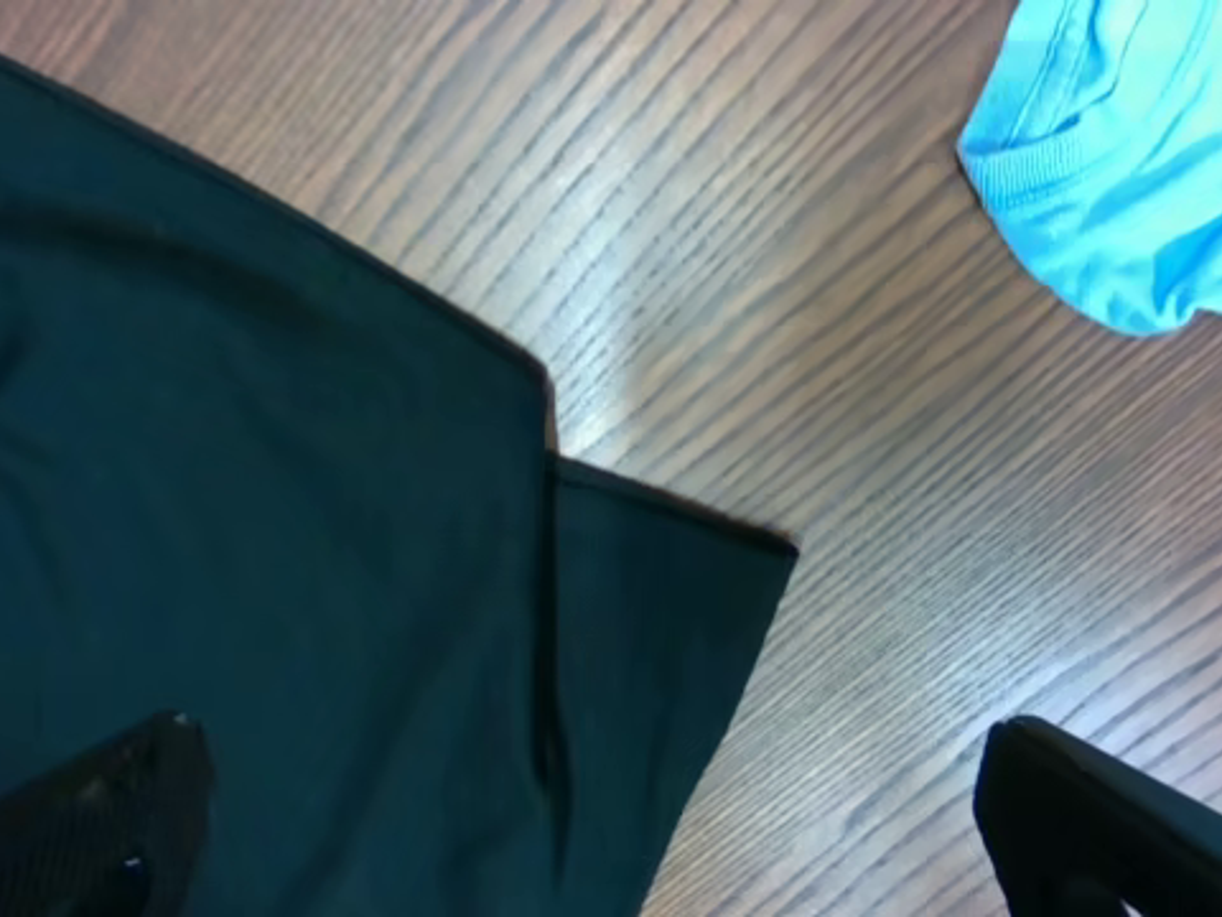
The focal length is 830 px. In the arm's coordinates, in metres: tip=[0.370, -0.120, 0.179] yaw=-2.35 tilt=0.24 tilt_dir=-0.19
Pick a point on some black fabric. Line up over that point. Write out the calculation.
Black fabric: at (179, 487)
Spot straight below the gripper: (671, 433)
Error right in the image ~ -0.180 m
Error up in the image ~ -0.026 m
Image right, in the arm's axes = (cos(yaw), sin(yaw)) = (cos(-2.35), sin(-2.35)) = (-0.703, -0.711)
Image up, in the arm's axes = (-sin(yaw), cos(yaw)) = (0.711, -0.703)
Move = error right * image right + error up * image up = -0.180 * (-0.703, -0.711) + (-0.026) * (0.711, -0.703) = (0.108, 0.146) m
Target = tip + move = (0.370, -0.120) + (0.108, 0.146) = (0.478, 0.026) m
Length of the move = sqrt(0.108**2 + 0.146**2) = 0.182 m
Already lined up (within 0.02 m)? 0.182 >= 0.02, so no
